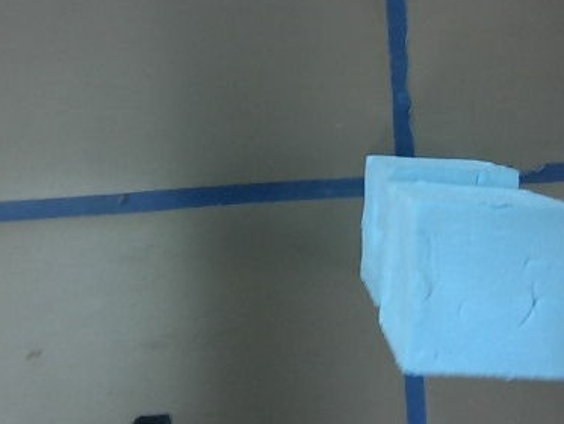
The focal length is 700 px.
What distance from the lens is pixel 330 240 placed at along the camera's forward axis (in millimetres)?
383

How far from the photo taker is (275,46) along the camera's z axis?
1.204 ft

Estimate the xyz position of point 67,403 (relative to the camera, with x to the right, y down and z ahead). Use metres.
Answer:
(-0.117, 0.104, 0.398)

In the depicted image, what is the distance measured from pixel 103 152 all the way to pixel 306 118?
0.355ft

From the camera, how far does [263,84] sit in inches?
14.57

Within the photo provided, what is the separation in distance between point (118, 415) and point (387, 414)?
149mm

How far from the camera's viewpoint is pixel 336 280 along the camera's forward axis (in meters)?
0.386

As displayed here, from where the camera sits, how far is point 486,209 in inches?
9.13

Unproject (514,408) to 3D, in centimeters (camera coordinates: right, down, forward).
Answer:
(13.3, 11.2, 39.9)

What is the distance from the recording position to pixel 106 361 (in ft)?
1.290

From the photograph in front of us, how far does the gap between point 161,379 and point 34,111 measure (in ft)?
0.521

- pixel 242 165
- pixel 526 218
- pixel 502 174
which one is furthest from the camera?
pixel 242 165

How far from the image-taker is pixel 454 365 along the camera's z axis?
238 millimetres

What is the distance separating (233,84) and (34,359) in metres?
0.184

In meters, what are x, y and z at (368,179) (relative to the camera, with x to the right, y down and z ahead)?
(0.045, -0.017, 0.362)

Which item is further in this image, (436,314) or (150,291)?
(150,291)

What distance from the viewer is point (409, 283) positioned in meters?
0.240

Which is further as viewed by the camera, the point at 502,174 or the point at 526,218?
the point at 502,174

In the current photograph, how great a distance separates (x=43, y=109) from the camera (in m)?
0.371

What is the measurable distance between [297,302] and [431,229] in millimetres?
166

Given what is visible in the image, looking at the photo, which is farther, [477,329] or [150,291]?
[150,291]

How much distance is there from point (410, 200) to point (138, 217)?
18.5 centimetres

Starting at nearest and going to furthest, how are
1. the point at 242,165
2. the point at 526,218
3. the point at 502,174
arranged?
the point at 526,218 → the point at 502,174 → the point at 242,165
